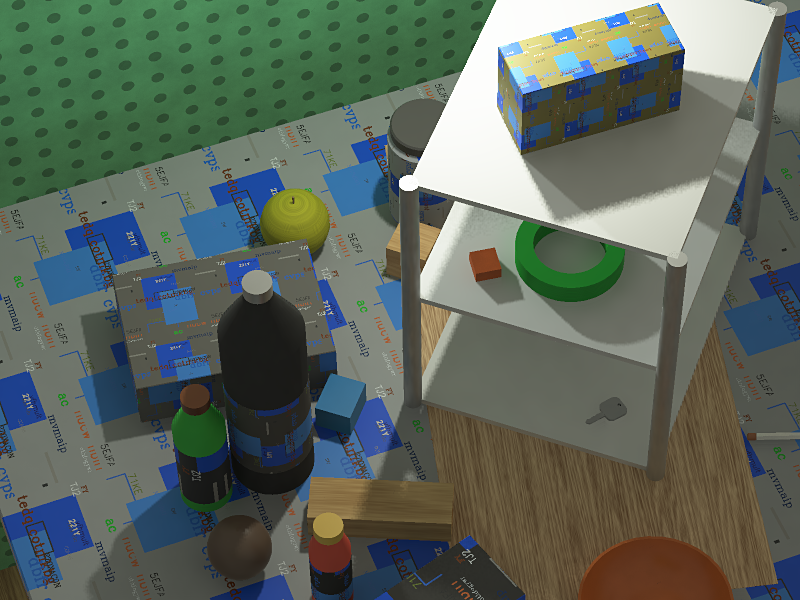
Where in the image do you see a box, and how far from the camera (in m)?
(190, 313), 3.062 m

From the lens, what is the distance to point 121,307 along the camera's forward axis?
120.80 inches

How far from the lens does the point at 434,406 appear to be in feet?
10.037

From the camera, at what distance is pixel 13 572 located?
394.2cm

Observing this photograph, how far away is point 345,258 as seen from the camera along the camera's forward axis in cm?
318.4

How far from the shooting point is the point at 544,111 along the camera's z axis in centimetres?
274.8

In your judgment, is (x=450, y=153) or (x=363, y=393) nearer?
(x=450, y=153)

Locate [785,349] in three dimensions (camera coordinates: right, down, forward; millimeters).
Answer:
(419, 54, 3100)

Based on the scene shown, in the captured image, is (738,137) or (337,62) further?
(337,62)

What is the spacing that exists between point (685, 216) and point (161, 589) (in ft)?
2.195

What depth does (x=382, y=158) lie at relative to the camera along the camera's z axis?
3270 millimetres

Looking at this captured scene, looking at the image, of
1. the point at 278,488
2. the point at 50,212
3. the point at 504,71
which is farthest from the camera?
the point at 50,212

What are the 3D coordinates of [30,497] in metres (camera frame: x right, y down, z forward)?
(-0.388, 0.208, 2.999)

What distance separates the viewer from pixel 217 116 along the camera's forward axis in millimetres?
3378

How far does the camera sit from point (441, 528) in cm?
293.9

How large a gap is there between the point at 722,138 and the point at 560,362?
15.40 inches

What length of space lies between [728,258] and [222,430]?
632 millimetres

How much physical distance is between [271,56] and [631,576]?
80.1 centimetres
